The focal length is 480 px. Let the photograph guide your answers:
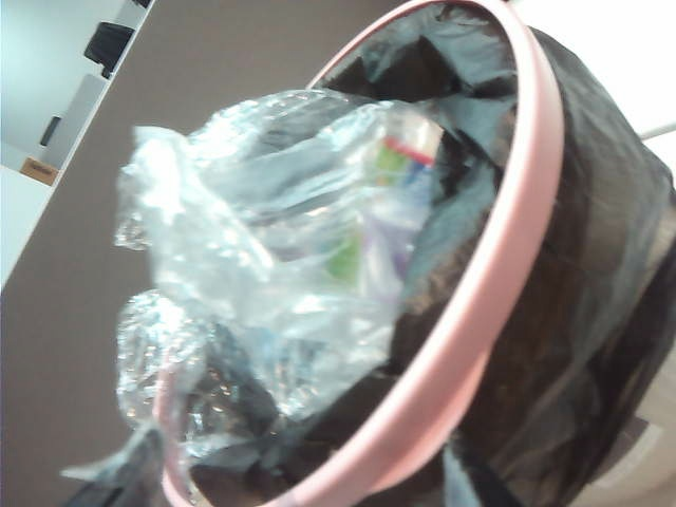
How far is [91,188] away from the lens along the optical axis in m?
0.529

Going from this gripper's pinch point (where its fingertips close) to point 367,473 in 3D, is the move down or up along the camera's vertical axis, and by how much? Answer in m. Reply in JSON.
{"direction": "down", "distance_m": 0.020}

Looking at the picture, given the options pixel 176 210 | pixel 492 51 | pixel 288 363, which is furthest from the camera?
pixel 288 363

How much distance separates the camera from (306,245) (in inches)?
6.77

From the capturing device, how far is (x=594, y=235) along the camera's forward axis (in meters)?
0.139

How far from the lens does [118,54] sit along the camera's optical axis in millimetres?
2458

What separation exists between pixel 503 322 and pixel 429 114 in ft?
0.409

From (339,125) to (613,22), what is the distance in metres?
0.408

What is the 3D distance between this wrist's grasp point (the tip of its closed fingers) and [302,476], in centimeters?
6.8

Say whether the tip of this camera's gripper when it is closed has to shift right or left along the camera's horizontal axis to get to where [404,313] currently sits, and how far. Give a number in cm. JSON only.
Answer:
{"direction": "right", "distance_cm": 2.5}

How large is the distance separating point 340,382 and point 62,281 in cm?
49.6

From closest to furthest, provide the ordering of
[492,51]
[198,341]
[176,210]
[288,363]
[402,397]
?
[402,397] < [176,210] < [492,51] < [288,363] < [198,341]

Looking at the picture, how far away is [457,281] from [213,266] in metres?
0.071

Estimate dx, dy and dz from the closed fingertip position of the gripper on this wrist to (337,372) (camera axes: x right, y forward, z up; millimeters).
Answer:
(6, 53, 2)

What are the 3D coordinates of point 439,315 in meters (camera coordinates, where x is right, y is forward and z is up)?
(0.025, 0.130, -0.016)

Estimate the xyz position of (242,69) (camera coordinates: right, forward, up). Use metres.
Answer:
(-0.129, 0.593, 0.229)

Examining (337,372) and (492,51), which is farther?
(492,51)

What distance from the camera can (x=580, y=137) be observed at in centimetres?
14.9

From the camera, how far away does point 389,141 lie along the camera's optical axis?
0.713ft

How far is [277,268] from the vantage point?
0.149 metres

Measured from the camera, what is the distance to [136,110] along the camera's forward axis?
53.9 centimetres

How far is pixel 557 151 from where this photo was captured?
13.6 centimetres

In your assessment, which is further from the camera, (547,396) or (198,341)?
(198,341)

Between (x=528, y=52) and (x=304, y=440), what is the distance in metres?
0.141

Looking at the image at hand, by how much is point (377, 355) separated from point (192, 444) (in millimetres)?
127

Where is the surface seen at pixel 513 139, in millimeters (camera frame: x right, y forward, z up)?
(51, 146, 35)

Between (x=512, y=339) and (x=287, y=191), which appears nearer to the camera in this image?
(x=512, y=339)
